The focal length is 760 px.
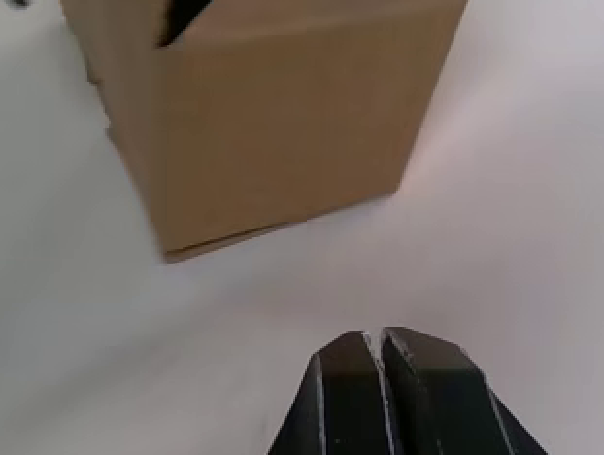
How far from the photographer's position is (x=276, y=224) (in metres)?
0.194

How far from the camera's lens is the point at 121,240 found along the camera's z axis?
192mm

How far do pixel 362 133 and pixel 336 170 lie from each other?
13mm

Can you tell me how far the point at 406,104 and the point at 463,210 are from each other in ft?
0.133

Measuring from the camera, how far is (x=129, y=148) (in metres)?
0.192

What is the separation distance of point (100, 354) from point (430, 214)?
0.089m

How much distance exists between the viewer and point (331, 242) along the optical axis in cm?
19.3

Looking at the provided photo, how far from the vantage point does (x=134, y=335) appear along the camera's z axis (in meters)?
0.177

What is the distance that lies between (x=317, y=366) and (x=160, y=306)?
0.107 metres

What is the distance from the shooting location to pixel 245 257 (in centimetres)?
19.1

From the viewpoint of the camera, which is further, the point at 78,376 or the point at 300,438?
the point at 78,376

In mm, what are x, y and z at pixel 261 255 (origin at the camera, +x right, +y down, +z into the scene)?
(-10, 7, 191)

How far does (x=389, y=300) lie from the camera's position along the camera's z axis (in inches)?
7.20

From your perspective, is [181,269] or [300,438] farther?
[181,269]

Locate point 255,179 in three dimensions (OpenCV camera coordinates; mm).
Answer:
(-10, -10, 175)

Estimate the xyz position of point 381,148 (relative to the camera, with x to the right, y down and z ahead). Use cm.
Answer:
(1.9, -1.8, 18.1)

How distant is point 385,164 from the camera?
187mm

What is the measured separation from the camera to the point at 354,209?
199mm

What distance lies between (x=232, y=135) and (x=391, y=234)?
0.176 ft

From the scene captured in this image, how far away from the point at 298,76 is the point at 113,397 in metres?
0.079
